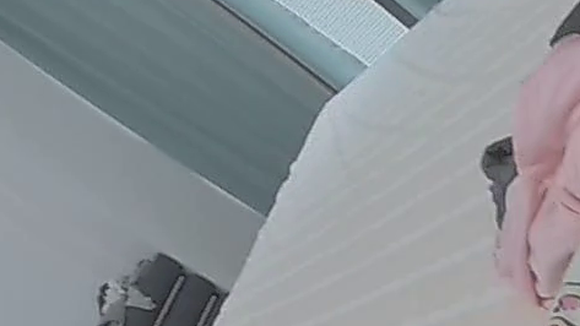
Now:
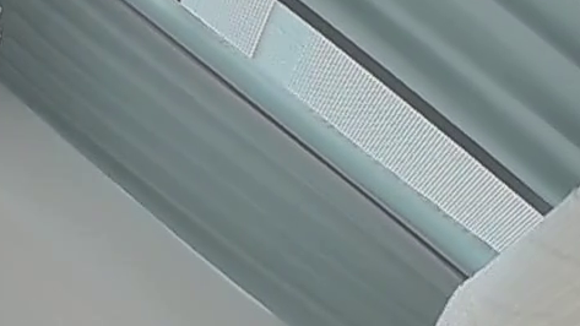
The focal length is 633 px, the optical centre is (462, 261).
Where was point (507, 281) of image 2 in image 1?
[368, 97]
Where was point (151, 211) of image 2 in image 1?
[11, 46]
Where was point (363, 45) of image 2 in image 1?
out of view
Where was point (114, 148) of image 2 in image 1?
out of view
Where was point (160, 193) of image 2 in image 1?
[18, 26]
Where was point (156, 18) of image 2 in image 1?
out of view
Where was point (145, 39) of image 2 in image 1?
out of view
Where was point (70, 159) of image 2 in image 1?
out of view
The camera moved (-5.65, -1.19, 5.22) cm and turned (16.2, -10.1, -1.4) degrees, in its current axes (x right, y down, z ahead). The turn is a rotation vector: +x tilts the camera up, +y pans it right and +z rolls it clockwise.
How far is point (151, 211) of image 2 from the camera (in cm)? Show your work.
In image 1: (11, 46)
Lens distortion: too large to triangulate
Estimated depth ≈ 306.9 cm
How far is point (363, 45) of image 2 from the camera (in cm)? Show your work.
In image 1: out of view, so can't triangulate
Estimated depth ≈ 196.3 cm
